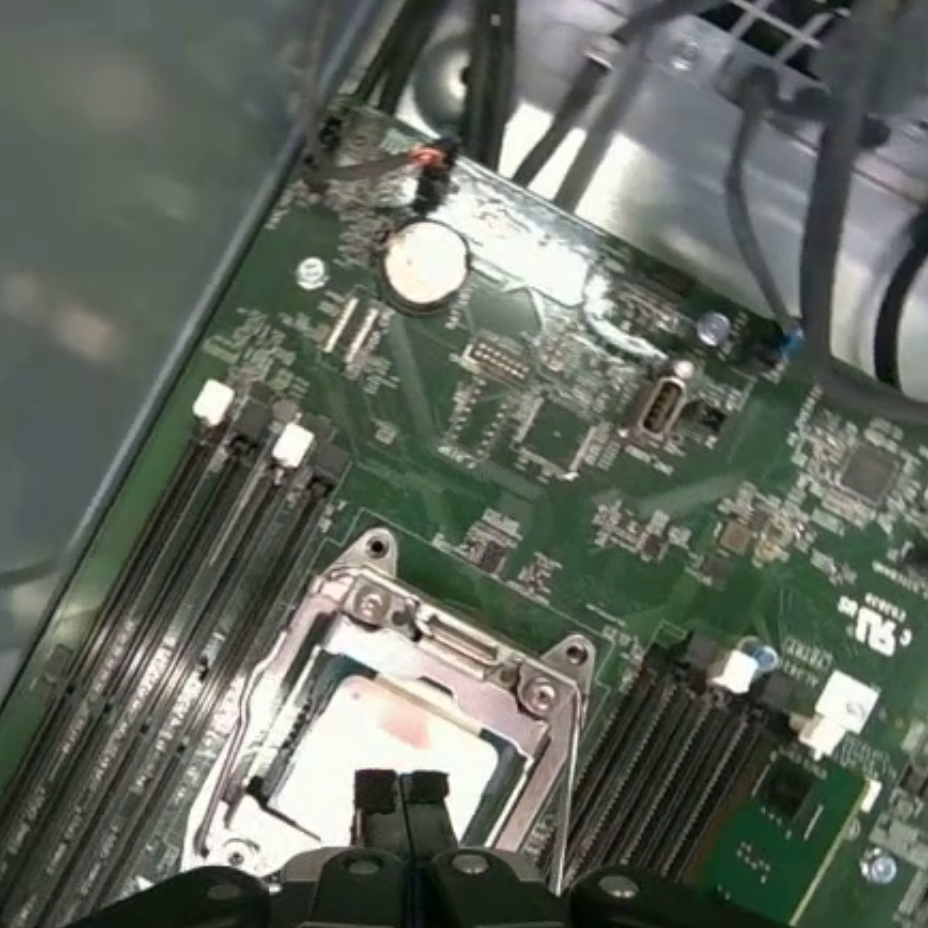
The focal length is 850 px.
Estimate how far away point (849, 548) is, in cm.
21.1
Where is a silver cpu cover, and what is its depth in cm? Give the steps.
Position in the image: (377, 676)
Opposite edges: (248, 681), (565, 821)
Size in the image = √((565 − 248)² + (821 − 681)²) = 347 px
True size ≈ 8.5 cm
Distance = focal length × true size / size in the image = 850 × 8.5 / 347 = 20.8 cm
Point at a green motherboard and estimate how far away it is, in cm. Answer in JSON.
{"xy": [599, 452], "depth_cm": 21.1}
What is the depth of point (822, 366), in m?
0.19
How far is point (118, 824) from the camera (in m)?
0.21
